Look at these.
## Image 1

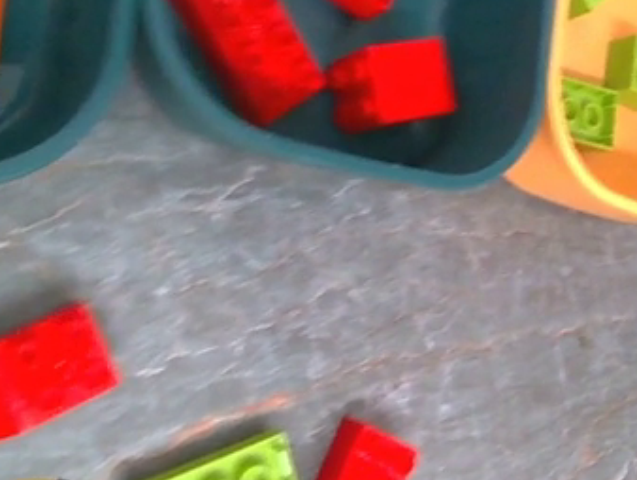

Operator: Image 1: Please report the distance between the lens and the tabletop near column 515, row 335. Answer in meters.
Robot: 0.373
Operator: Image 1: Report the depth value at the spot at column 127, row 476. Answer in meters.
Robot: 0.283
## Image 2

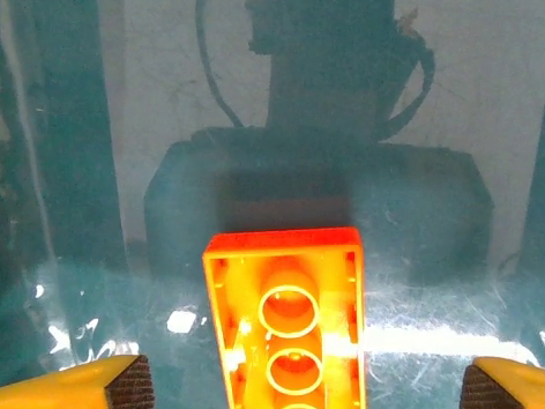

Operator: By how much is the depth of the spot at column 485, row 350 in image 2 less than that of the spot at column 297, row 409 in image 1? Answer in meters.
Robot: 0.208
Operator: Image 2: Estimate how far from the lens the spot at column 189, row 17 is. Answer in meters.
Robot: 0.089
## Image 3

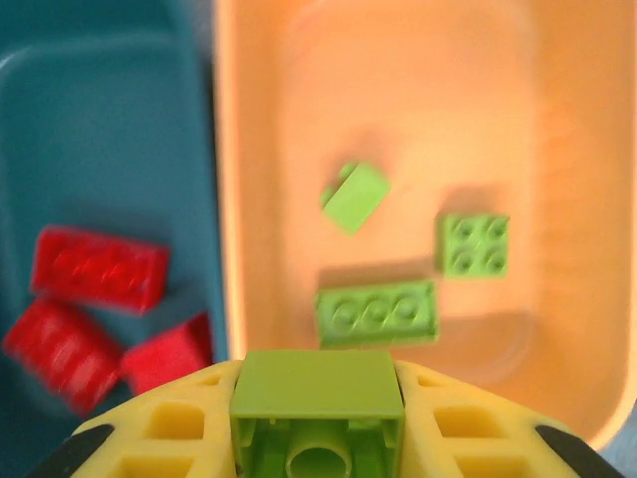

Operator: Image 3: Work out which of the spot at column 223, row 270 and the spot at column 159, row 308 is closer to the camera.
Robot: spot at column 223, row 270
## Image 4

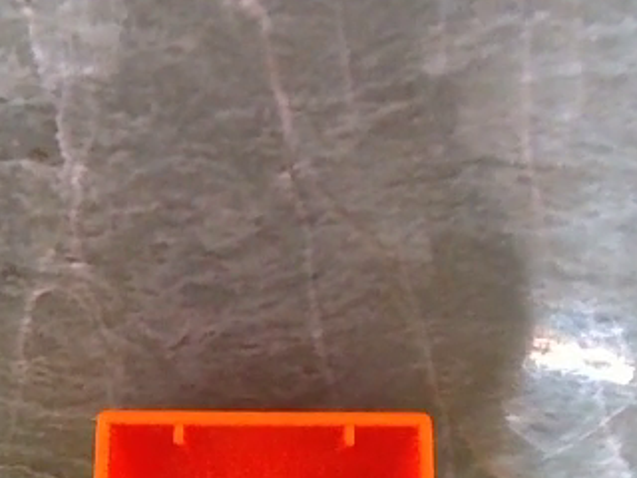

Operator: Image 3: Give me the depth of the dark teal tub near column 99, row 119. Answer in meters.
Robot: 0.224
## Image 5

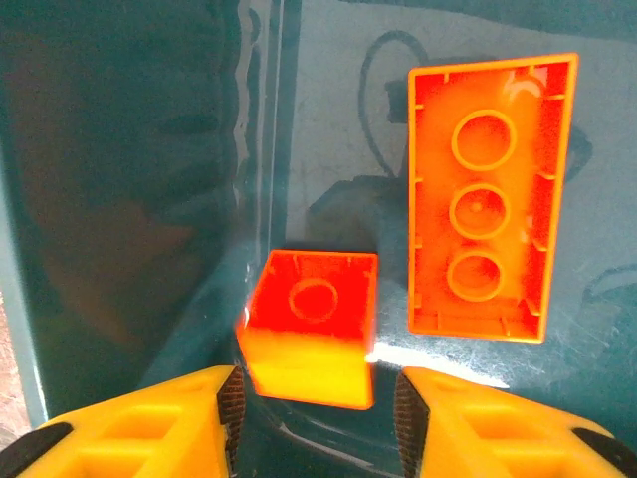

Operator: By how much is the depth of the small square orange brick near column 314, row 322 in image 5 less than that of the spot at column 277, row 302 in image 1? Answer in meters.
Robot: 0.216
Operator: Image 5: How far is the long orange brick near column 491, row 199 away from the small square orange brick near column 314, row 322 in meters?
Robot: 0.051
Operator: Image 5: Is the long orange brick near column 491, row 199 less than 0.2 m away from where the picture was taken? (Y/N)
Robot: Y
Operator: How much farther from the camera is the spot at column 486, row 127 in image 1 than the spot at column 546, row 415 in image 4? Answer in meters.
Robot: 0.219
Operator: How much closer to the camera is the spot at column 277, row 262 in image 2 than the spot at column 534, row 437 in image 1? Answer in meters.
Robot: 0.279
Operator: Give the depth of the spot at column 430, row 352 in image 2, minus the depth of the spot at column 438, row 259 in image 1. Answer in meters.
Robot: -0.241
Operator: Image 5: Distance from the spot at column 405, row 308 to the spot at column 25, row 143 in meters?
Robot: 0.097
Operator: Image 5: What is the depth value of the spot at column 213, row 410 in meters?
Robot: 0.073
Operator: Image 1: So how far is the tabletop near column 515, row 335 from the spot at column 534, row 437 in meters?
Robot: 0.055
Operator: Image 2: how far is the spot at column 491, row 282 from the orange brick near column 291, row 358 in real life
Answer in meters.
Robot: 0.050
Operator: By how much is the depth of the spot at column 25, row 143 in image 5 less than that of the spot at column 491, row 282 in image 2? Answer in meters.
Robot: 0.041
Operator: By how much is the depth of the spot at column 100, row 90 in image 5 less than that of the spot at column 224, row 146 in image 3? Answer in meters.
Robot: 0.085
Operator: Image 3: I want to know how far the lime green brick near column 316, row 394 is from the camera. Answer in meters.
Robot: 0.071
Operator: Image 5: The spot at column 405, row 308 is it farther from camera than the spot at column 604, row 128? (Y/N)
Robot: Y
